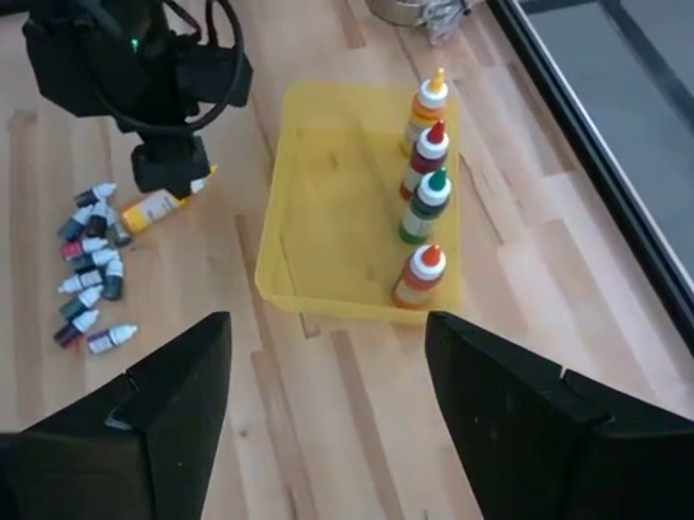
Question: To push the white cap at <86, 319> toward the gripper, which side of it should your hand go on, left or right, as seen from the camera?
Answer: left

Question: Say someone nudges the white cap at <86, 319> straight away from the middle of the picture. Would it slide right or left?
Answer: left

